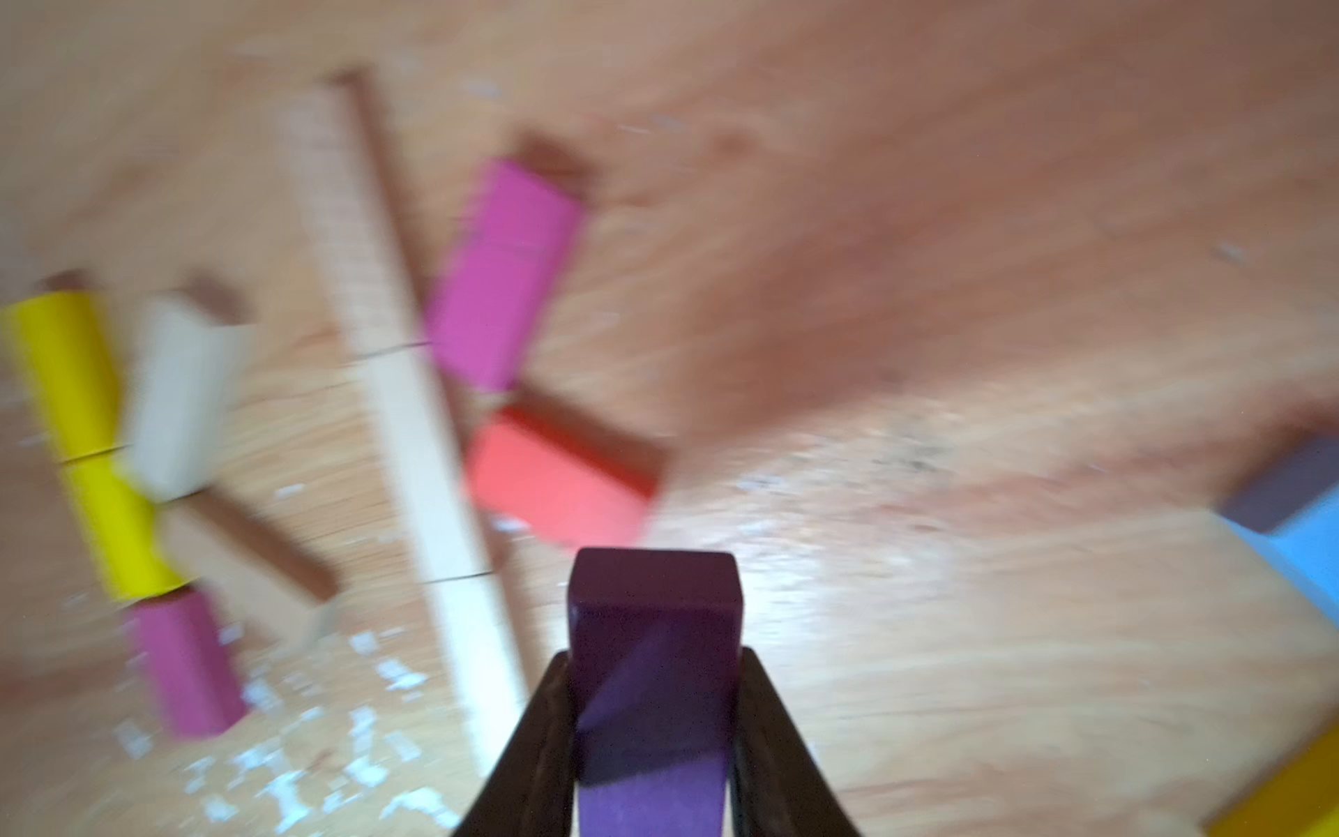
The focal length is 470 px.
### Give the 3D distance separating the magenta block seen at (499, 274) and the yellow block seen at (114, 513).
Estimated: 207 mm.

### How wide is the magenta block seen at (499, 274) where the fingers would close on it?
I'd estimate 32 mm.

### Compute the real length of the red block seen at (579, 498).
It comes to about 62 mm.

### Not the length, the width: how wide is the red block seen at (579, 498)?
I'd say 32 mm.

